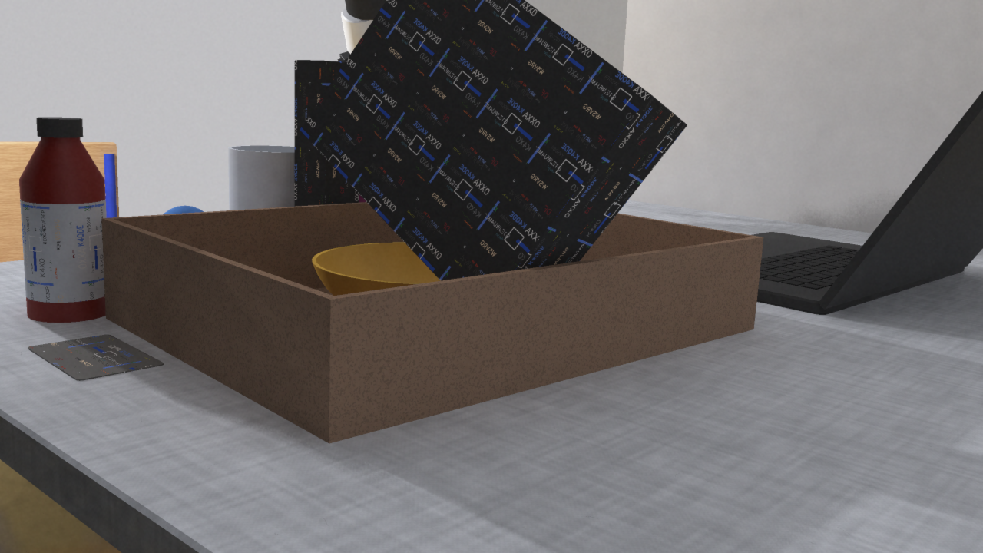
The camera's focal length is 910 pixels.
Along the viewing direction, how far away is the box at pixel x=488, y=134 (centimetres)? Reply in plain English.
Roughly 57 cm.
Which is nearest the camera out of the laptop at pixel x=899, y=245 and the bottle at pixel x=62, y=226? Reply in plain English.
The bottle sits closer.
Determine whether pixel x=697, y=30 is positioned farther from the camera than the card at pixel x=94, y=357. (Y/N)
Y
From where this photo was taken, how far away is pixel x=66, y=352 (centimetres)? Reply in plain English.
That's 59 cm.
